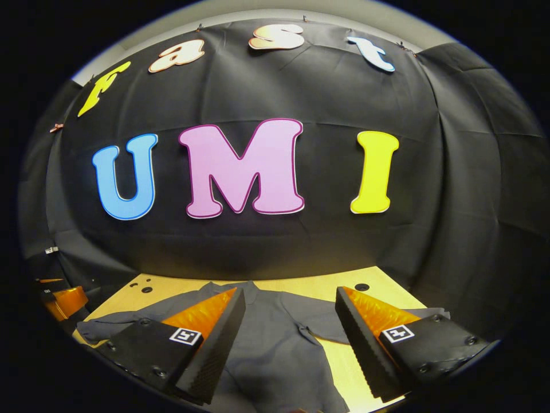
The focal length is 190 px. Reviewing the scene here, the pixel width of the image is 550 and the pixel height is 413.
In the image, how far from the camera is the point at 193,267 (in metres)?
0.641

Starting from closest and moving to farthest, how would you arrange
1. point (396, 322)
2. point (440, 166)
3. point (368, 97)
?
point (396, 322) → point (368, 97) → point (440, 166)

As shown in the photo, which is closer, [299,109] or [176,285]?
[299,109]

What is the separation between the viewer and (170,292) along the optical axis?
0.567 meters

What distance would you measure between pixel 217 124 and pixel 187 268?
60.5cm

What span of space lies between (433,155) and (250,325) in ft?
3.284

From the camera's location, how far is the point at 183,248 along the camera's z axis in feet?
1.949

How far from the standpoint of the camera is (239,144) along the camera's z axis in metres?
0.500

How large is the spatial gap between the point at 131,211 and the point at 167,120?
36.9 cm

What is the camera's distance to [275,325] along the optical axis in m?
0.407

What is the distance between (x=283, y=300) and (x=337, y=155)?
54.6cm

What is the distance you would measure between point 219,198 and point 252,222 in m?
0.132

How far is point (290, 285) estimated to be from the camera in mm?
639

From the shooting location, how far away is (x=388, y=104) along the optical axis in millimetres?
495

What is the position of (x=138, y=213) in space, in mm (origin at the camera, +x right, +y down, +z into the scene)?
(-479, 22, 516)

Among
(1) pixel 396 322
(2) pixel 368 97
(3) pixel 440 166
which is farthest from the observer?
(3) pixel 440 166

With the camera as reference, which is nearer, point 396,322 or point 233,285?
point 396,322

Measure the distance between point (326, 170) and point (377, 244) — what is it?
403mm

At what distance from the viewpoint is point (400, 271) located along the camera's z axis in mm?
680

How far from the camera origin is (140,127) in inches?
17.21

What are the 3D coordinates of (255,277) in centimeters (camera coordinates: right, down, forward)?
(-7.8, 31.5, 67.1)

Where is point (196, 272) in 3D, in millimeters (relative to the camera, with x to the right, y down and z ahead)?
(-319, 296, 654)

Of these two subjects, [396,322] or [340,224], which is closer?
[396,322]
